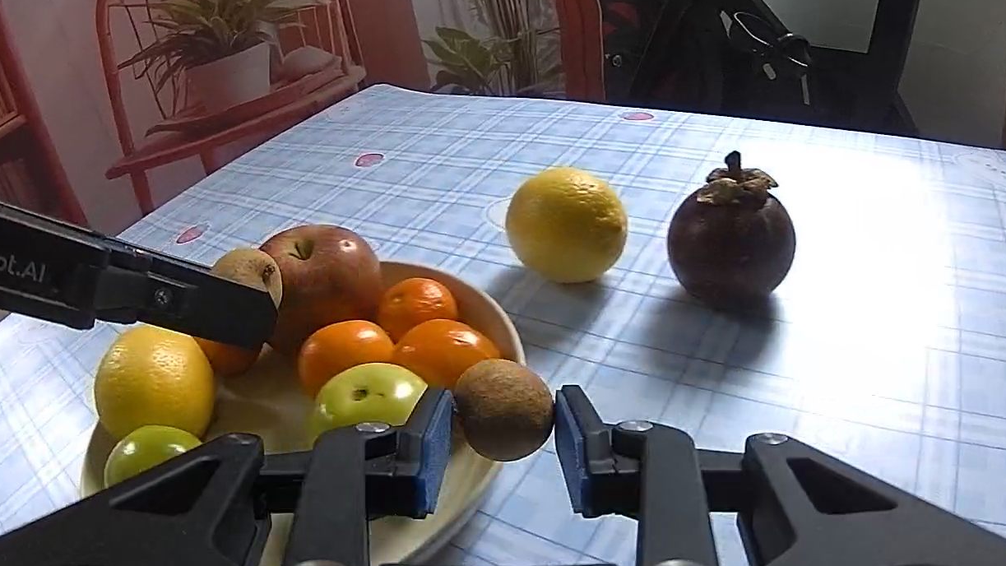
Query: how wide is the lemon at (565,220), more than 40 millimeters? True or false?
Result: True.
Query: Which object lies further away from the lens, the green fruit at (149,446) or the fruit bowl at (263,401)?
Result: fruit bowl
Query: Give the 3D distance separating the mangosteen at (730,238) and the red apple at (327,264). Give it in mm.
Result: 167
